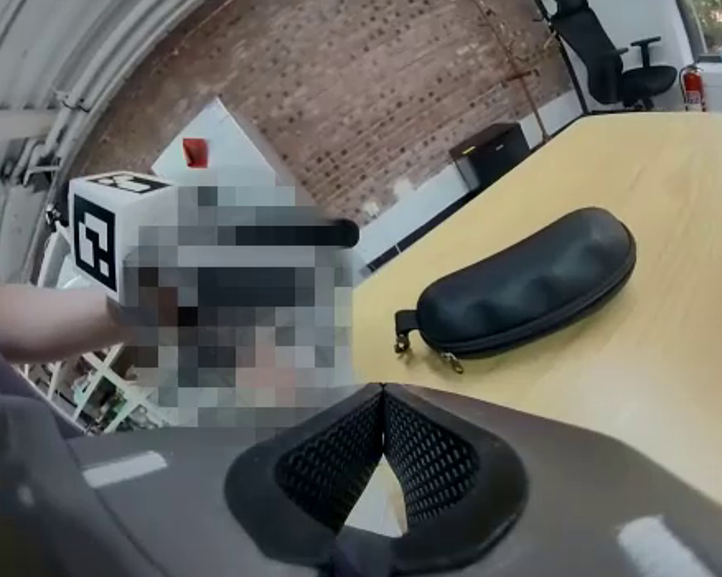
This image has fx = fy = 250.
Going straight from point column 513, row 210 to the case at column 525, row 284 covers 0.204 meters.
The distance of point column 358, row 299 from point column 528, row 216 is about 0.256 meters.
The 3D distance between point column 424, row 220 and point column 436, row 162 comes to 0.480 meters.
Ranking the case at column 525, row 284 and point column 358, row 299 by depth, the farther comes out as point column 358, row 299.
Comparing point column 424, row 220 with point column 513, row 210, the nearer to the camera is point column 513, row 210.
Point column 292, row 140 and point column 325, row 173 are 0.341 meters apart.
The depth of point column 292, row 140 is 1.558 meters.
The range from the camera to point column 325, row 173 is 1.703 meters.
